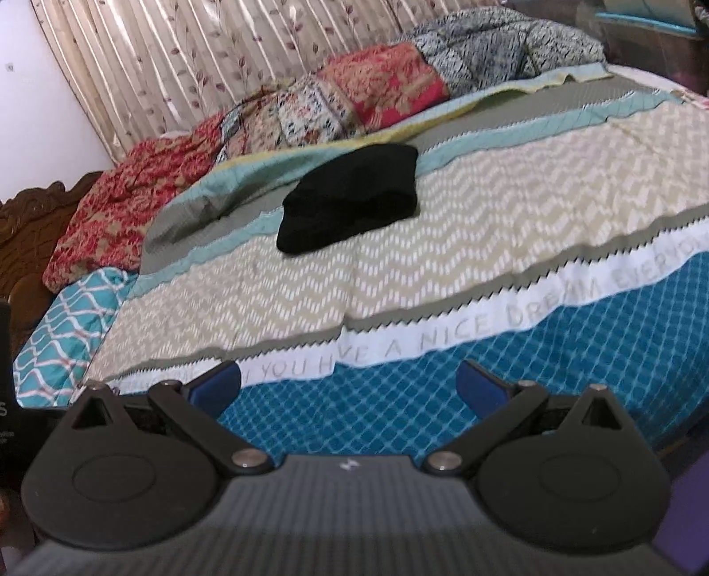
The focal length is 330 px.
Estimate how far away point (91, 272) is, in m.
0.809
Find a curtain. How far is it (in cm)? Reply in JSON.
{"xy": [200, 58], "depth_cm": 108.4}
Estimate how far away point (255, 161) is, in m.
0.744
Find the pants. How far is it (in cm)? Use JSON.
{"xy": [350, 200], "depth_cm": 45.1}
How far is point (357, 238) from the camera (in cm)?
45.0
